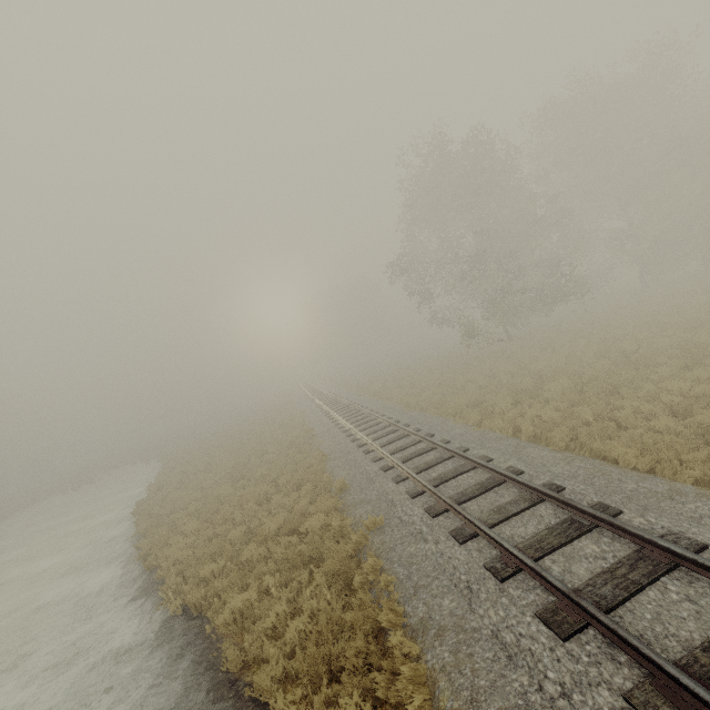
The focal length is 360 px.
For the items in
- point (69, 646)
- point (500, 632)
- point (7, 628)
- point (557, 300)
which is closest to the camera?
point (500, 632)

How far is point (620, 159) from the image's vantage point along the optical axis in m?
26.9

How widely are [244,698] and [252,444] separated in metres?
21.5

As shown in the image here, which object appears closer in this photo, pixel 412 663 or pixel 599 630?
pixel 599 630

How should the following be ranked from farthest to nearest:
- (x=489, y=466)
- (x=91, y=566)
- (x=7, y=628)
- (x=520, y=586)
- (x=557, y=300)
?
1. (x=557, y=300)
2. (x=91, y=566)
3. (x=7, y=628)
4. (x=489, y=466)
5. (x=520, y=586)

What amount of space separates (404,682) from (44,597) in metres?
16.5

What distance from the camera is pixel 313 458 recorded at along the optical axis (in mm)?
16641

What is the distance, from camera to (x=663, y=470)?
23.9ft

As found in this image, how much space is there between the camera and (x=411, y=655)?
201 inches

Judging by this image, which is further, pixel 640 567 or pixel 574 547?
pixel 574 547

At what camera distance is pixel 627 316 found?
78.2 ft

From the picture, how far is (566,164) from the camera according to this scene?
2800cm

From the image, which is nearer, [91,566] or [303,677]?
[303,677]

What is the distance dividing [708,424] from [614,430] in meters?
1.98

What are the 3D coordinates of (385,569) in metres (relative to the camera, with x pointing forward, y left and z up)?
(7.10, -0.61, -4.29)

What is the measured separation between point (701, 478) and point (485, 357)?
20865 mm

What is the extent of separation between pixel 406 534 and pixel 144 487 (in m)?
27.2

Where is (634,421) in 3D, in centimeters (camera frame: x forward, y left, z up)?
(961, -755, -179)

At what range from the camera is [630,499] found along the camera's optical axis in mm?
6449

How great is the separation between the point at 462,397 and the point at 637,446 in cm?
1006

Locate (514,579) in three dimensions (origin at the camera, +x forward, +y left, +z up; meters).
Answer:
(5.46, -2.45, -3.46)

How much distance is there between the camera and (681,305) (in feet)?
68.6

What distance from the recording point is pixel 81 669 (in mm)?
8531
